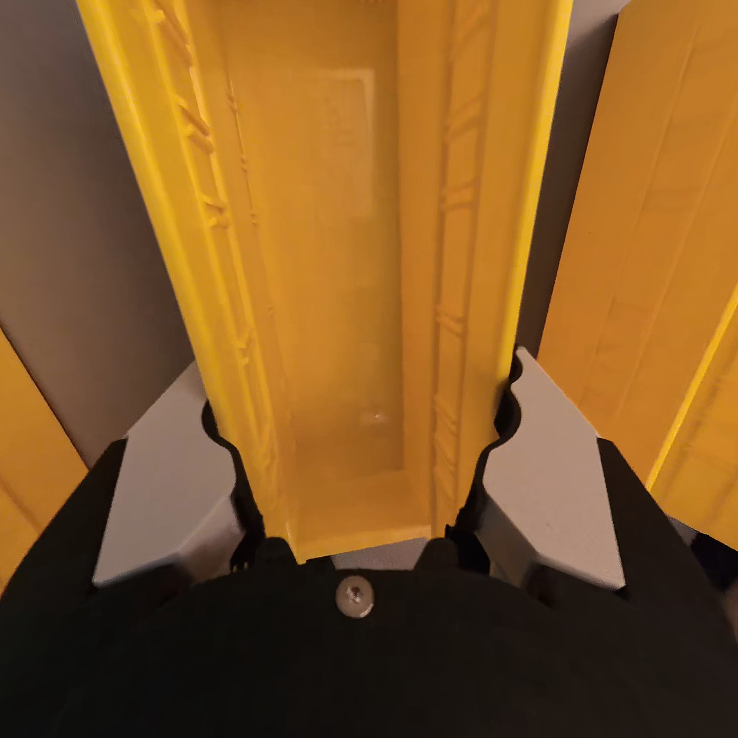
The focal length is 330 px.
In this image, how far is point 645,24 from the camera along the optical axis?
14.4 centimetres

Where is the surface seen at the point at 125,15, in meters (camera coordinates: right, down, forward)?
(-0.050, -0.072, 0.067)

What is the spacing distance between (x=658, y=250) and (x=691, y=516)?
188 millimetres

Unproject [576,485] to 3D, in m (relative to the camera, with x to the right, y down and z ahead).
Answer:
(0.045, 0.025, 0.072)

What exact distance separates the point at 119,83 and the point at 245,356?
0.075 meters

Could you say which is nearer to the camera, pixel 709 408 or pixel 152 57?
pixel 152 57

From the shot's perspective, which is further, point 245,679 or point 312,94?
point 312,94

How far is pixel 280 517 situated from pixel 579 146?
0.827 ft

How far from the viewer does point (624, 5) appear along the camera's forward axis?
6.29 inches

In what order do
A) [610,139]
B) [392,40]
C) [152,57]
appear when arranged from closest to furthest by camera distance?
1. [152,57]
2. [392,40]
3. [610,139]

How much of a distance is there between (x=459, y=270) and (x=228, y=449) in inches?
3.92

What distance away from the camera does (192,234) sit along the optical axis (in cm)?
8.5

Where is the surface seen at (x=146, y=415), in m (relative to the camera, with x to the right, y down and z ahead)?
(-0.062, 0.013, 0.090)

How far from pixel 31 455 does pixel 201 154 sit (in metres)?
0.179

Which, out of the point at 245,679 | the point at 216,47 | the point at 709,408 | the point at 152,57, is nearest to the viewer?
the point at 245,679

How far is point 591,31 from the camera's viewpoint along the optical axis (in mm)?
162

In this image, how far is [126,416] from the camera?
0.649 feet

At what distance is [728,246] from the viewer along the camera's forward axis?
11.3 cm

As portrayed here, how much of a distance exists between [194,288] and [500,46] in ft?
0.340

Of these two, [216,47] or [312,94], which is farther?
[312,94]

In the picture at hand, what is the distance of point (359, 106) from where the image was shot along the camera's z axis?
0.493 ft

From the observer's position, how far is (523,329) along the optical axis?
0.221 m

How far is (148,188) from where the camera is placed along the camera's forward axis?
73mm
